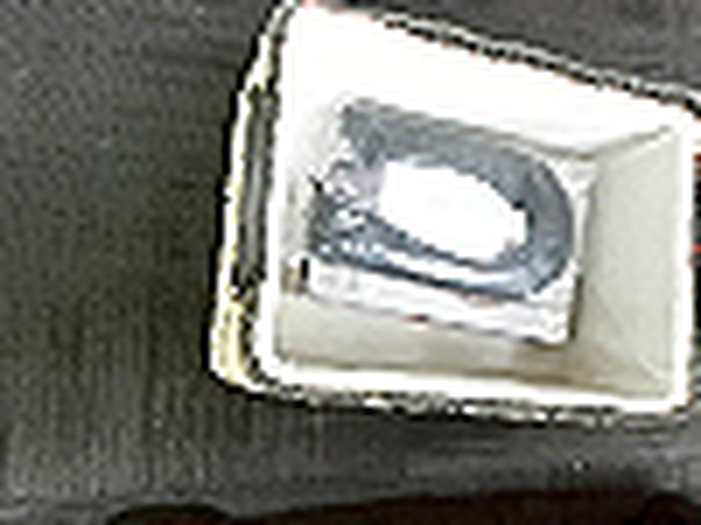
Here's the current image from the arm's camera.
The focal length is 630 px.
Question: At what distance from the camera does the spot at pixel x=445, y=108 appear, in centimeters? Just the number.
Answer: 58.2

Question: How far is the basket at x=459, y=220 from me, looking through this camera, in centimeters? Just the number.
Answer: 59.3

Question: How far does the spot at pixel x=255, y=108 lie from the point of view of this shot, in centimeters? Just the number.
Answer: 46.0

Question: Compute the norm of the vector from the spot at pixel x=262, y=24 to the basket at x=459, y=220. Give it in centimeters. Just the number.
Answer: 27.6

Question: How far is it from the spot at pixel x=255, y=108 over to the spot at pixel x=3, y=94, in centimeters? Just the number.
Answer: 25.3

Question: What's the distance to the spot at pixel x=655, y=129 from the camera position, in centimeters? Just the number.
Answer: 58.1

